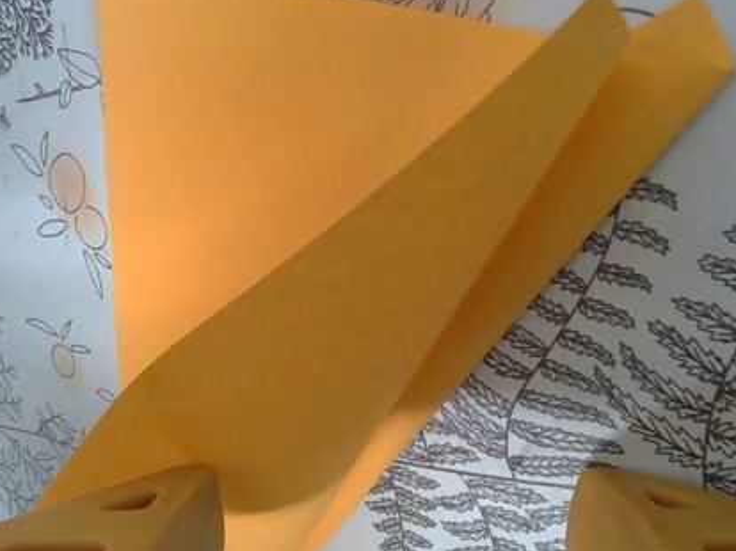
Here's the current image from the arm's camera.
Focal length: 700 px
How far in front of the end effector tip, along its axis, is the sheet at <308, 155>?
about 2.6 cm

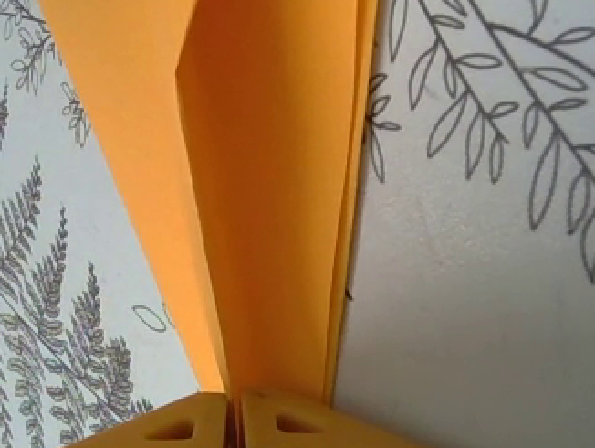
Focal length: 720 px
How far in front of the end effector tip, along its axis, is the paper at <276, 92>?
about 0.9 cm

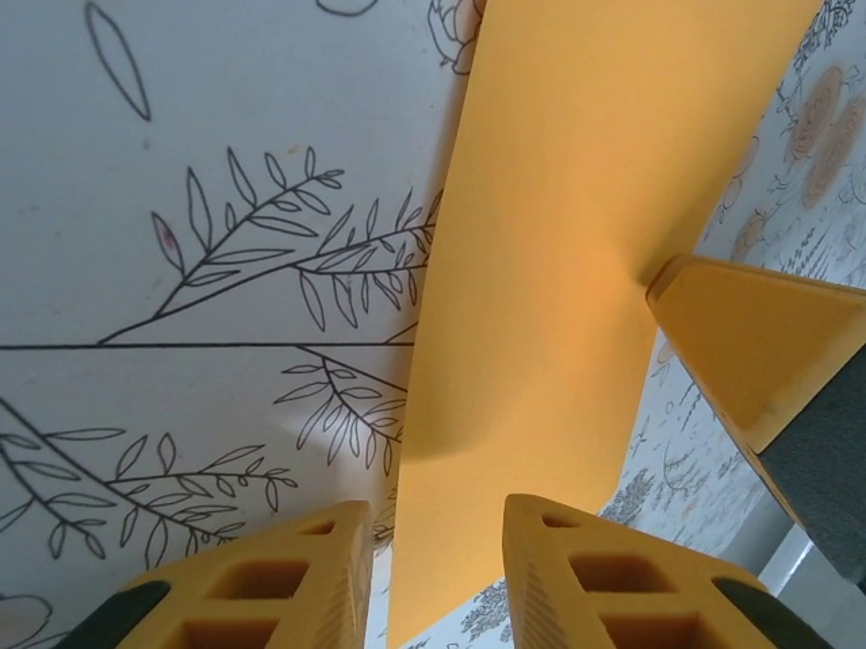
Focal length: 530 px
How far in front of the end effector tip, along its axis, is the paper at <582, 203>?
about 3.2 cm

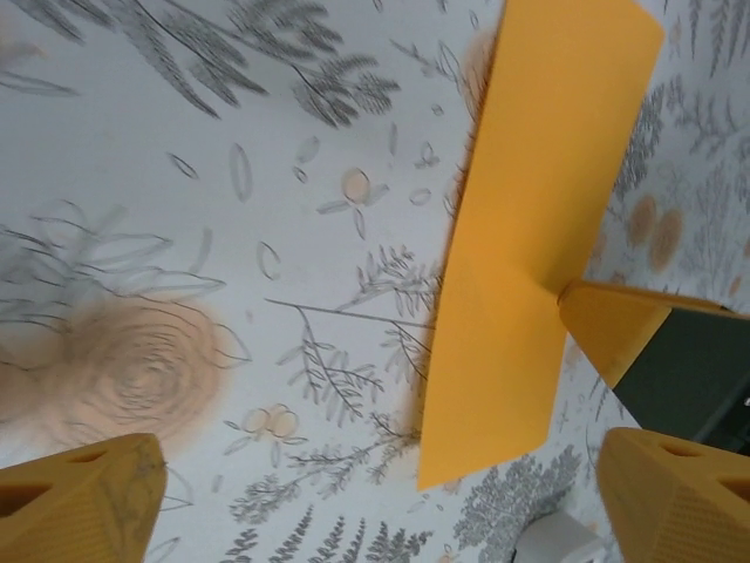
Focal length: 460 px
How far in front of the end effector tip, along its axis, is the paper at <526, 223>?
about 11.0 cm

